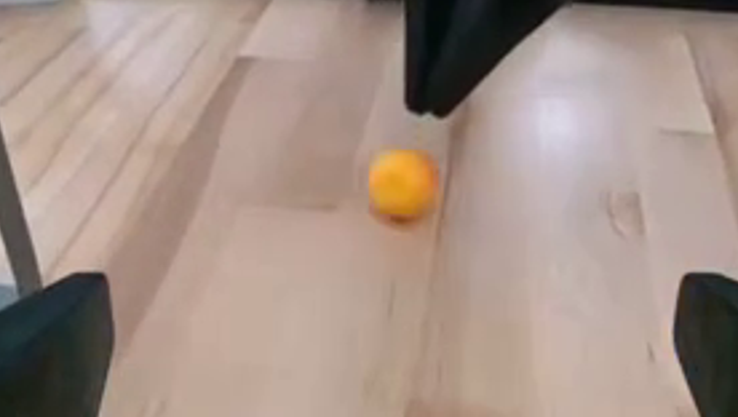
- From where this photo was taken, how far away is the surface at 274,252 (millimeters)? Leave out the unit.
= 387
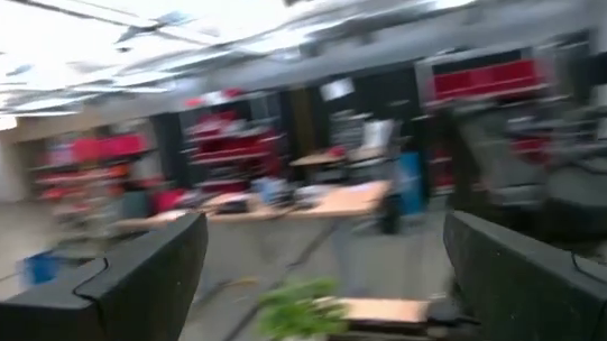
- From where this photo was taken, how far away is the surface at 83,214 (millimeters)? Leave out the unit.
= 2902
